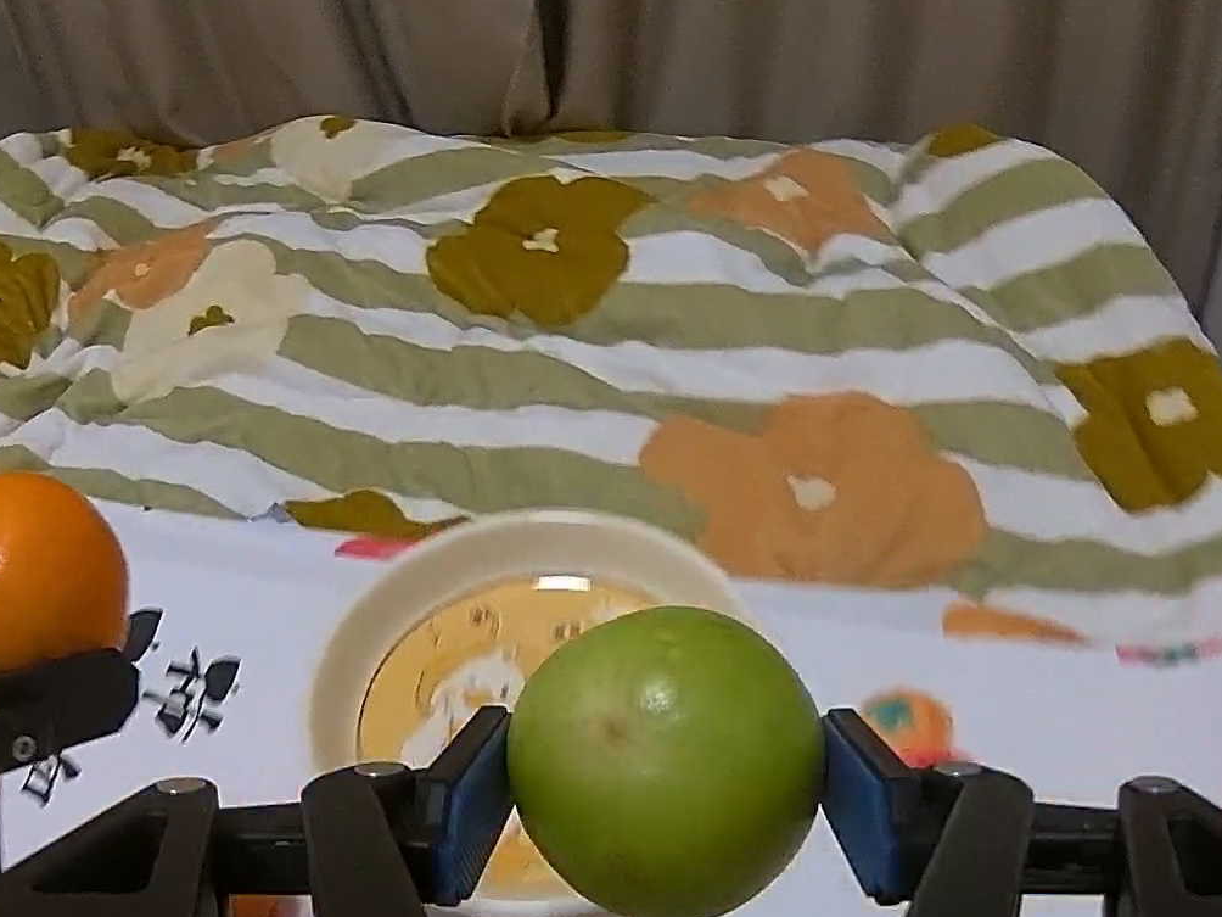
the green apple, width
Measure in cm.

Roughly 4.5 centimeters

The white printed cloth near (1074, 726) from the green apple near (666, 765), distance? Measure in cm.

Roughly 33.1 centimeters

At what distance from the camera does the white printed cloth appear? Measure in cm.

Roughly 37.8 centimeters

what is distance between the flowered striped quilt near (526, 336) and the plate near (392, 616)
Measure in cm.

Roughly 56.1 centimeters

